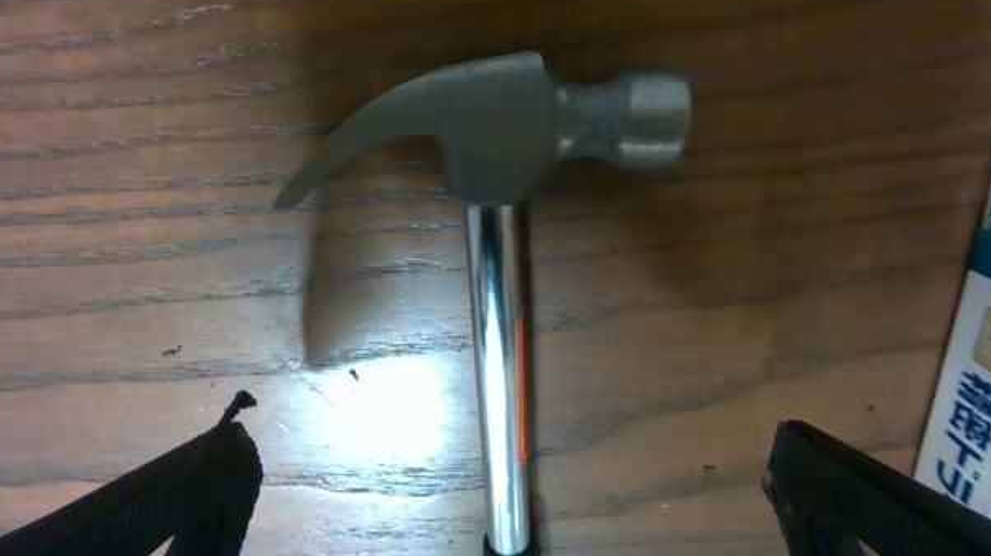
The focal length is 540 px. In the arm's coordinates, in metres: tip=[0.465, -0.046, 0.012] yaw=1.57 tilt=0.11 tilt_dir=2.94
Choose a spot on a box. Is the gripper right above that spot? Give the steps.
Box: pixel (980, 453)
Spot straight below the gripper: (506, 414)
Offset right in the image ≈ 0.092 m
Offset up in the image ≈ -0.002 m
Image right, in the arm's axes = (cos(yaw), sin(yaw)) = (cos(1.57), sin(1.57)) = (0.001, 1.000)
Image up, in the arm's axes = (-sin(yaw), cos(yaw)) = (-1.000, 0.001)
Move = offset right * image right + offset up * image up = 0.092 * (0.001, 1.000) + (-0.002) * (-1.000, 0.001) = (0.002, 0.092) m
New position = tip + move = (0.465, -0.046) + (0.002, 0.092) = (0.467, 0.046) m
Distance to move = sqrt(0.002^2 + 0.092^2) = 0.092 m
Lined up (within 0.02 m)? 0.092 >= 0.02, so no
